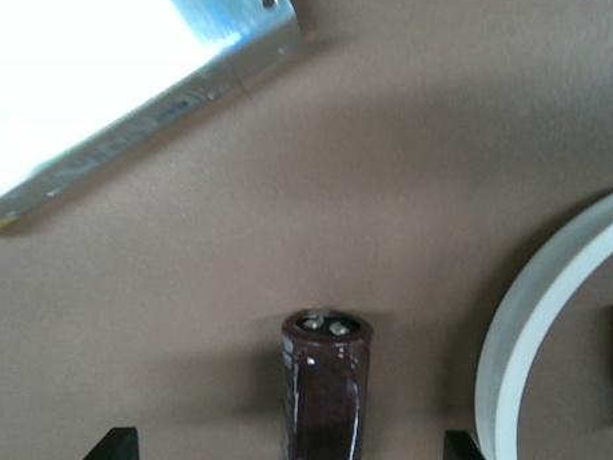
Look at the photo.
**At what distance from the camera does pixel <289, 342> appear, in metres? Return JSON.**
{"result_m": 0.162}

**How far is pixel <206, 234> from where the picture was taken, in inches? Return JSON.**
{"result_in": 7.1}

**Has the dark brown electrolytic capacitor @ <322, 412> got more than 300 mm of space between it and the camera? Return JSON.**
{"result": false}

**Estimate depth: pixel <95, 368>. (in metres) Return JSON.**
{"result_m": 0.190}

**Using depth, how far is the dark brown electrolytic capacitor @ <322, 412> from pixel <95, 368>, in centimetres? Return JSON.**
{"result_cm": 8.8}

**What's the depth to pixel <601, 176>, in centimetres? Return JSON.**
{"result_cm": 17.0}

